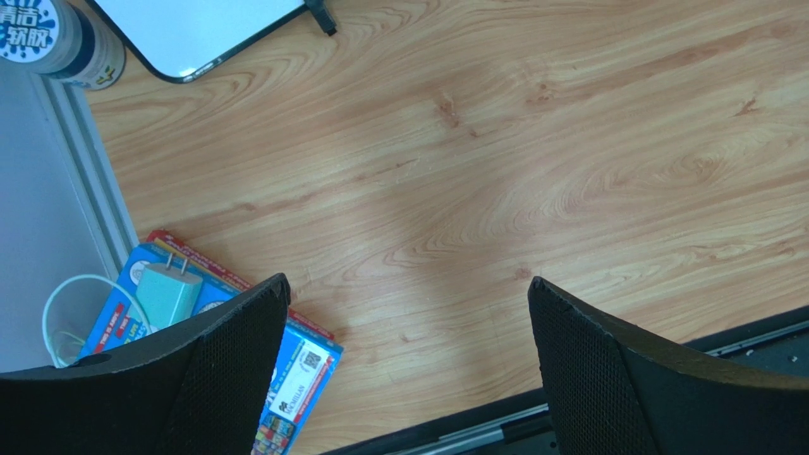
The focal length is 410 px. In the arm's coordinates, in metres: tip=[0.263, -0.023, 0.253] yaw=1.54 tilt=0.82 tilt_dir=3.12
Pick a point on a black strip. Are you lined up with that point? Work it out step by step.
Black strip: pixel (77, 65)
Spot straight below the gripper: (413, 238)
Gap right in the image ≈ -0.281 m
Gap up in the image ≈ 0.144 m
Image right, in the arm's axes = (cos(yaw), sin(yaw)) = (cos(1.54), sin(1.54)) = (0.031, 1.000)
Image up, in the arm's axes = (-sin(yaw), cos(yaw)) = (-1.000, 0.031)
Move = gap right × image right + gap up × image up = -0.281 × (0.031, 1.000) + 0.144 × (-1.000, 0.031) = (-0.153, -0.277) m
New position = tip + move = (0.263, -0.023) + (-0.153, -0.277) = (0.110, -0.300) m
Length of the move = √((-0.153)² + (-0.277)²) = 0.316 m
Lined up (within 0.02 m)? 0.316 ≥ 0.02, so no
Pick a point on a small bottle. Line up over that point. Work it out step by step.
Small bottle: pixel (57, 43)
Spot straight below the gripper: (413, 238)
Gap right in the image ≈ -0.277 m
Gap up in the image ≈ 0.154 m
Image right, in the arm's axes = (cos(yaw), sin(yaw)) = (cos(1.54), sin(1.54)) = (0.031, 1.000)
Image up, in the arm's axes = (-sin(yaw), cos(yaw)) = (-1.000, 0.031)
Move = gap right × image right + gap up × image up = -0.277 × (0.031, 1.000) + 0.154 × (-1.000, 0.031) = (-0.163, -0.272) m
New position = tip + move = (0.263, -0.023) + (-0.163, -0.272) = (0.100, -0.295) m
Length of the move = √((-0.163)² + (-0.272)²) = 0.317 m
Lined up to begin with (within 0.02 m)? 0.317 ≥ 0.02, so no
